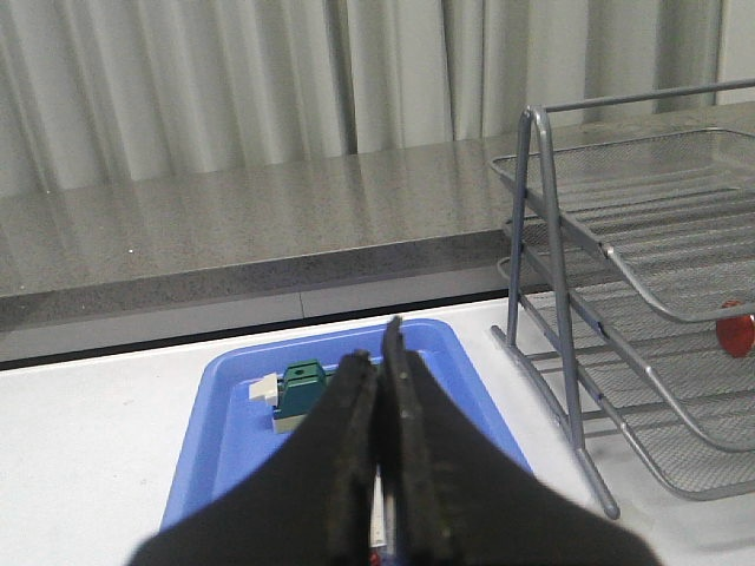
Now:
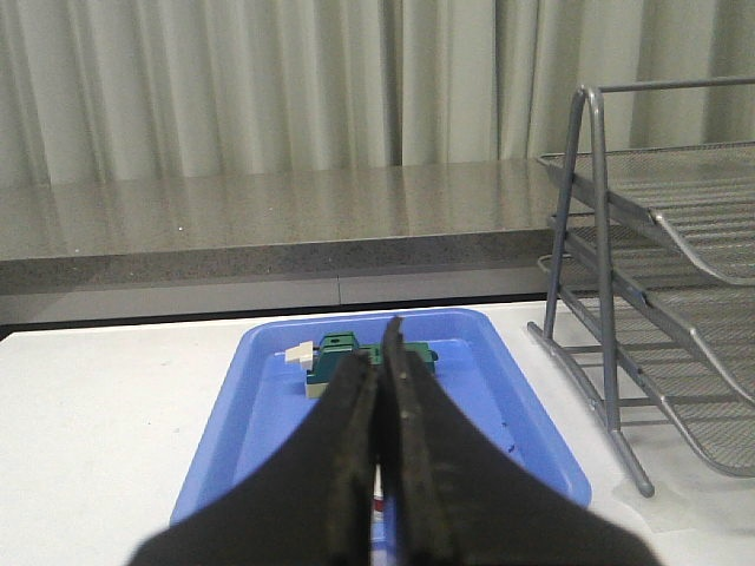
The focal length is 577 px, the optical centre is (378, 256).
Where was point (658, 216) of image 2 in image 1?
[609, 250]
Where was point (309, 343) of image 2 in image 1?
[273, 376]
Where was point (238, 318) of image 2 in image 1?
[201, 342]
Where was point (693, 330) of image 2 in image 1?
[648, 368]
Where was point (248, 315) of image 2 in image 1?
[210, 337]
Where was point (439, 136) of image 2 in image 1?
[393, 121]
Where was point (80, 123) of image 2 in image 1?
[16, 132]
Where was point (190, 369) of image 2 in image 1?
[154, 407]
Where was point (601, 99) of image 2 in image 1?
[546, 119]
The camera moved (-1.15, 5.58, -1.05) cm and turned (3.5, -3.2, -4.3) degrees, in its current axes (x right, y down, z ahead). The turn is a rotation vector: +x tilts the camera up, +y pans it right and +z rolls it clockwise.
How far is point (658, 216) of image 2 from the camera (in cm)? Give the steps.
Same point in image 1: (609, 250)
Lens distortion: small
Without the rotation = (609, 250) rotated by (-3.5, 3.2, 4.3) degrees = (646, 305)
Parallax in y = 305 − 216 = 89 px
Pixels from centre = 305 − 256 = 49 px
Depth = (focal length × move down − pixels from centre × move ahead) / parallax = (577 × 5.58 − 49 × (-1.05)) / 89 = (3219.66 − (-51.45)) / 89 = 3271.11 / 89 = 36.8 cm
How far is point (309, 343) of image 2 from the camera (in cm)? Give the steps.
Same point in image 1: (273, 376)
Lens distortion: small
Without the rotation = (273, 376) rotated by (-3.5, 3.2, 4.3) degrees = (295, 405)
Parallax in y = 405 − 343 = 62 px
Pixels from centre = 405 − 256 = 149 px
Depth = (focal length × move down − pixels from centre × move ahead) / parallax = (577 × 5.58 − 149 × (-1.05)) / 62 = (3219.66 − (-156.45)) / 62 = 3376.11 / 62 = 54.5 cm
